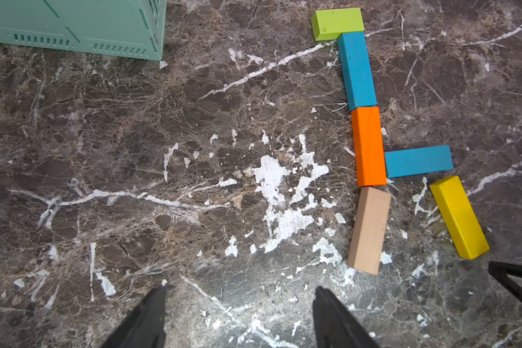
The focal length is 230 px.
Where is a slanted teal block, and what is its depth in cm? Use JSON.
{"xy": [357, 74], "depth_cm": 28.5}
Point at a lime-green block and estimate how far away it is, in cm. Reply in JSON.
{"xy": [334, 22], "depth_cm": 28.9}
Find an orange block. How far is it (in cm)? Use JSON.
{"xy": [366, 125], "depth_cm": 28.0}
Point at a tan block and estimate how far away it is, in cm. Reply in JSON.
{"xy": [364, 255], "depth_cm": 26.4}
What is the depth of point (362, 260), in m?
0.264
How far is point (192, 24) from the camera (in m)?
0.285
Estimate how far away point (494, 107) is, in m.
0.321
